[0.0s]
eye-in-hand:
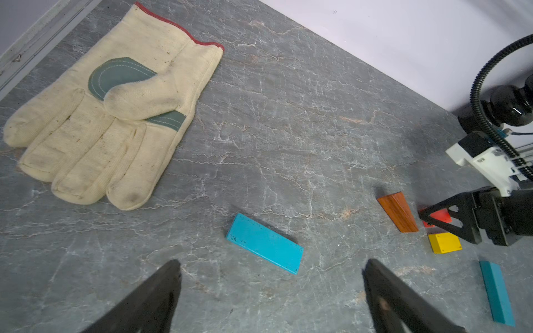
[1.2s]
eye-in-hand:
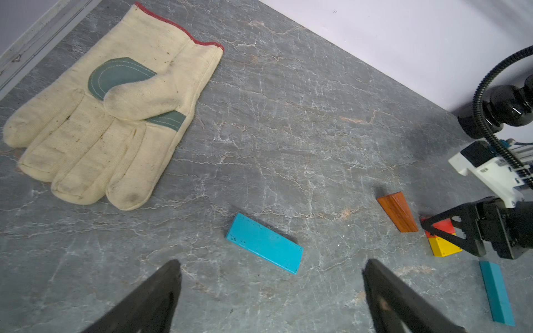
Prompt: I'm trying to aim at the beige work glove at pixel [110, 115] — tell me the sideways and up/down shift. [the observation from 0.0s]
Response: 17.3 centimeters left, then 4.0 centimeters up

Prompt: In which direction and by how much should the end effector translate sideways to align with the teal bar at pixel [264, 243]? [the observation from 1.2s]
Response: 0.6 centimeters left

